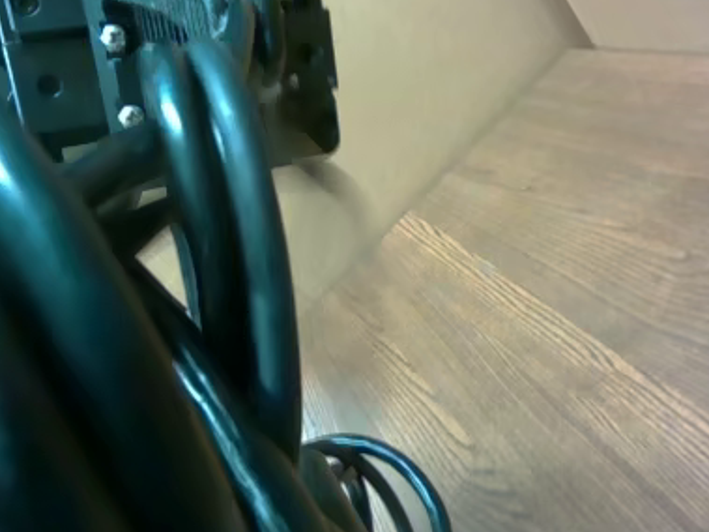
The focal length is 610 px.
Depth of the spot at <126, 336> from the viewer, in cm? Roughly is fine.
7 cm

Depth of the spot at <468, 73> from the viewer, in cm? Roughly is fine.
102 cm

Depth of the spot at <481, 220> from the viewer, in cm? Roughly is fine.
90 cm

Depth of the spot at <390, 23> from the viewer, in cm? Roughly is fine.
95 cm

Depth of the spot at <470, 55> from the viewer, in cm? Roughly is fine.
102 cm

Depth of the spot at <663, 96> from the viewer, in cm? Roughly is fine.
82 cm

